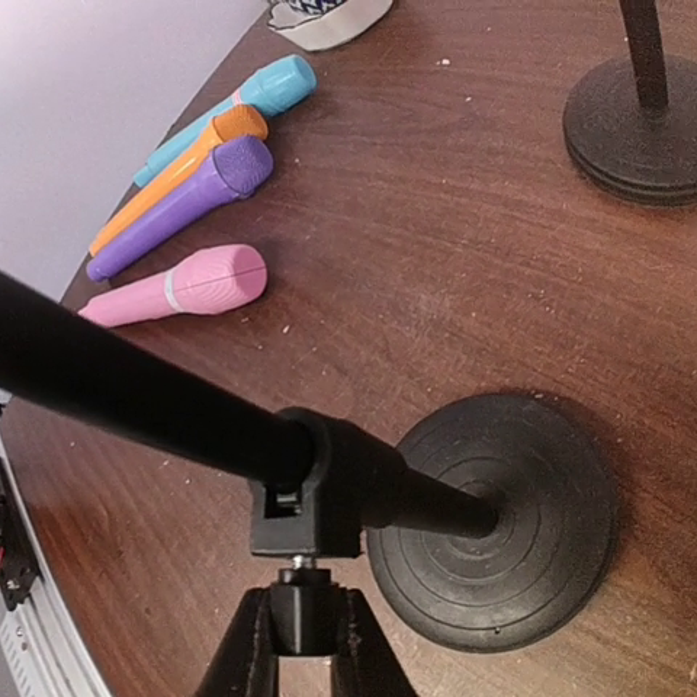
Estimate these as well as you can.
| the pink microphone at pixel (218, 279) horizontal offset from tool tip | 5.2 cm to the left |
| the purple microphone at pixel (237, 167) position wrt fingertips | 4.9 cm to the left / 6.7 cm up / 32.1 cm forward |
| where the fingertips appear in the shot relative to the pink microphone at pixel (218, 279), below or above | below |
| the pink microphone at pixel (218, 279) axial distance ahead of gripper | 23.3 cm |
